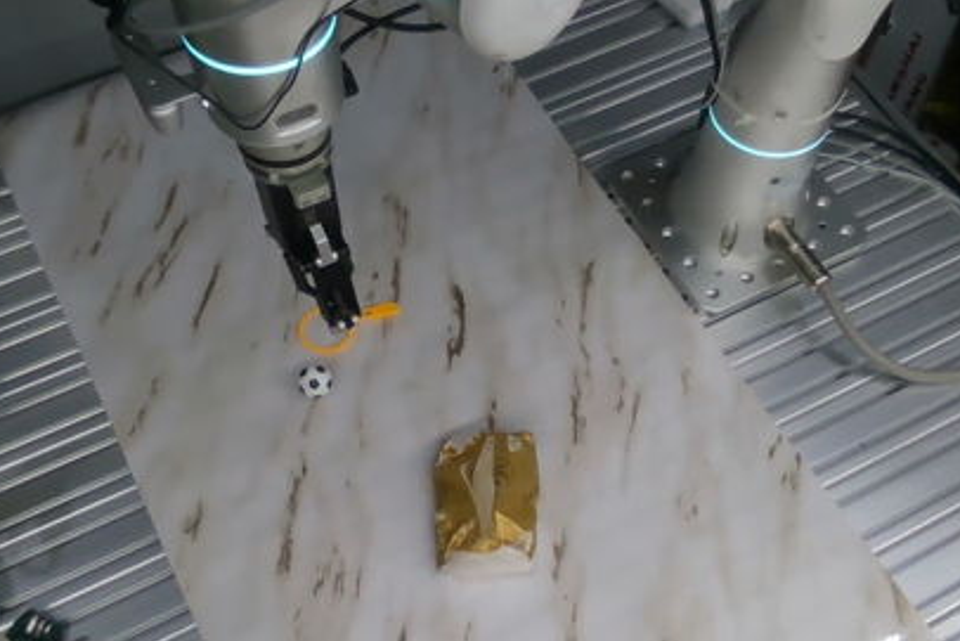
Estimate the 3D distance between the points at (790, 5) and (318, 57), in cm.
44.8
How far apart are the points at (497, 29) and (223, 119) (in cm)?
21.3
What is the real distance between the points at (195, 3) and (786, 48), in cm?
55.2
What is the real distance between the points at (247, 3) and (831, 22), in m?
0.525
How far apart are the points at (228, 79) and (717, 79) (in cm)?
54.9
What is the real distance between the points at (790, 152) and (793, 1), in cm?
18.9
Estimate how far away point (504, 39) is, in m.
0.642
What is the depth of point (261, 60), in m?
0.677
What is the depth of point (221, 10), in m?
0.642
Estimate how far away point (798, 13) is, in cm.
93.0
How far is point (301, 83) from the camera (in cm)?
70.8
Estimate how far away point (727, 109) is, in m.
1.070
